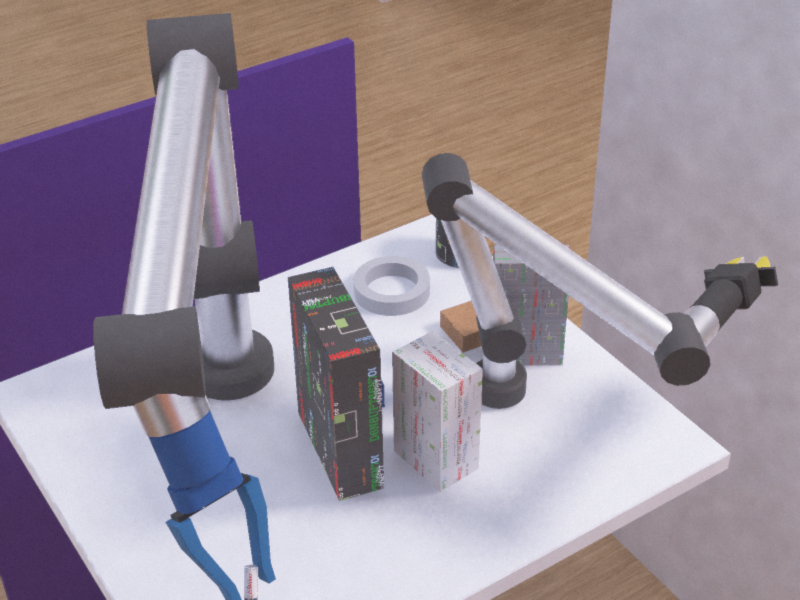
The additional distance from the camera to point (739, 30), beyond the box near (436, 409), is 0.32 m.
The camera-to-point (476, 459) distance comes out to 1.61 m.
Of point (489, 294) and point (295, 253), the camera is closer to point (489, 294).
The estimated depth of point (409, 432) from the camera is 1.59 m.
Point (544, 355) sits 1.76 m from the camera.
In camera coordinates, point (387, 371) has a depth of 1.76 m.
